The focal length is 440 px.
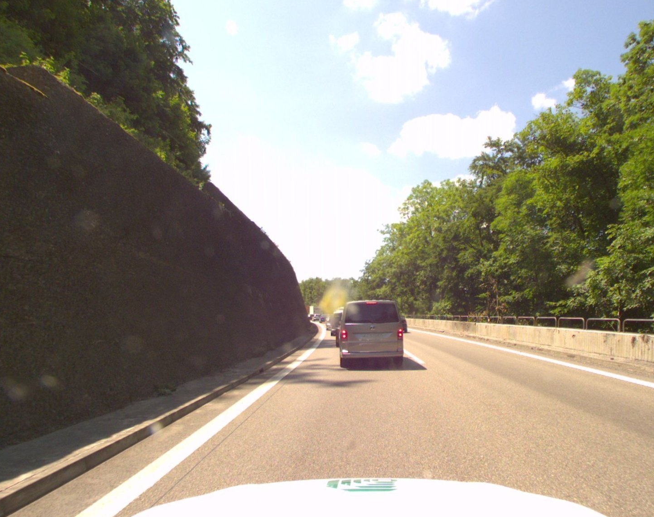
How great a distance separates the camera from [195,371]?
390 inches

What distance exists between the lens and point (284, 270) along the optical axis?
3314cm

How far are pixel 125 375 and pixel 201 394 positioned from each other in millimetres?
1262

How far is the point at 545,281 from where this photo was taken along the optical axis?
86.5 feet

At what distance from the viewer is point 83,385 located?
613cm

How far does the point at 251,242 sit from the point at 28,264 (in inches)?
638

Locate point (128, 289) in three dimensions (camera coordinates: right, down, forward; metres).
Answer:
(-3.58, 0.58, 8.19)

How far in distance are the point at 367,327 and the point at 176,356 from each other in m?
5.03

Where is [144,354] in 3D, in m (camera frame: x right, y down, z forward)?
(-3.24, 1.71, 7.92)

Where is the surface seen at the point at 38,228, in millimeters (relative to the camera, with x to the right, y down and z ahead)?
(-3983, -368, 6466)

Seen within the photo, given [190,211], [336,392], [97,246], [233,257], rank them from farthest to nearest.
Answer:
[233,257] → [190,211] → [336,392] → [97,246]

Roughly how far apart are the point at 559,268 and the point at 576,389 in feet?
64.1

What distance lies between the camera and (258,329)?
55.8 ft

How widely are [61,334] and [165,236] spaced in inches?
200

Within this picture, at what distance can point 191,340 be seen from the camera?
33.5 feet

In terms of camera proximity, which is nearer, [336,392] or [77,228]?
[77,228]

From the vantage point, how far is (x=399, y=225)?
196 feet

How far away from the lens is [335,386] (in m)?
8.96

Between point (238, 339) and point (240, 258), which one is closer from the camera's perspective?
point (238, 339)

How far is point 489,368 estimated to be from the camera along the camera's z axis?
1144 cm

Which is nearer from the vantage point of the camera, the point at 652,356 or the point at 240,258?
the point at 652,356

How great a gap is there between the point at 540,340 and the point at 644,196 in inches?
252

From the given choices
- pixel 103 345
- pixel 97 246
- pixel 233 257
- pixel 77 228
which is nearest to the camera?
pixel 103 345
